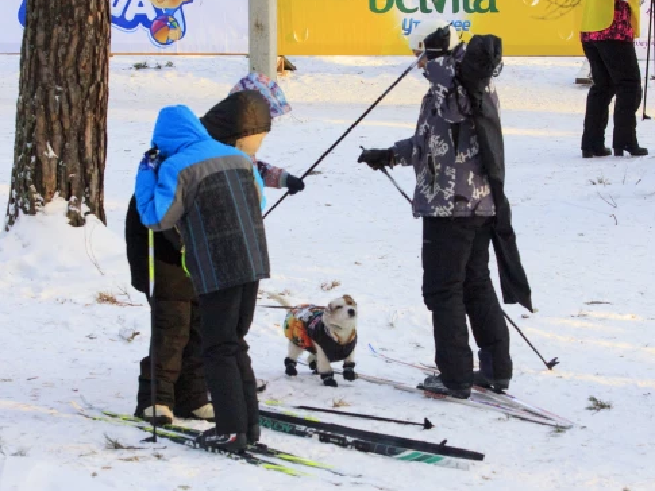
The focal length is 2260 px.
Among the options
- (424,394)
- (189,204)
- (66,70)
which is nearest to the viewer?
(189,204)

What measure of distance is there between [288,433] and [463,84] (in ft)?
5.78

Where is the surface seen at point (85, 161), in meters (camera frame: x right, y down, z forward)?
(-1.55, -0.54, 14.49)

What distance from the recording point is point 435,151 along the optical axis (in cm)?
1026

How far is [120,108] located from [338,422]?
56.4 feet

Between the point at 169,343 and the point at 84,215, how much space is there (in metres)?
5.25

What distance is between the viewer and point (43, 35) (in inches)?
557

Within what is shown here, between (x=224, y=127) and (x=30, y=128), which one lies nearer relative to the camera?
(x=224, y=127)

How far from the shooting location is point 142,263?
9.34 metres

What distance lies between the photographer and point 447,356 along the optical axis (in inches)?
415

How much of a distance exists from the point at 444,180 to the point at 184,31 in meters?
18.7

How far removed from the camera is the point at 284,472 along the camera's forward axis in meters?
8.40

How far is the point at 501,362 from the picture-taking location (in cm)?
1074

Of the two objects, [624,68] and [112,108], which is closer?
[624,68]

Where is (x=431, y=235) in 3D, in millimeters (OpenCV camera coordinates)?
(480, -47, 10410)

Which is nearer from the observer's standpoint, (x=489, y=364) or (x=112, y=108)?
(x=489, y=364)

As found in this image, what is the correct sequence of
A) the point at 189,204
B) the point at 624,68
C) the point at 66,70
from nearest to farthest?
the point at 189,204 < the point at 66,70 < the point at 624,68

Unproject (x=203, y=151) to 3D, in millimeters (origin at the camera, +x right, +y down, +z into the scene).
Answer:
(-470, -355, 8535)

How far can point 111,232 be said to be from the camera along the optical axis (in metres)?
14.8

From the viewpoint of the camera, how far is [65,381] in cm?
1090

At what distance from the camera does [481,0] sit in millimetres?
26923

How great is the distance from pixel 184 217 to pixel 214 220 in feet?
0.52

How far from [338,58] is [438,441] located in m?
23.3
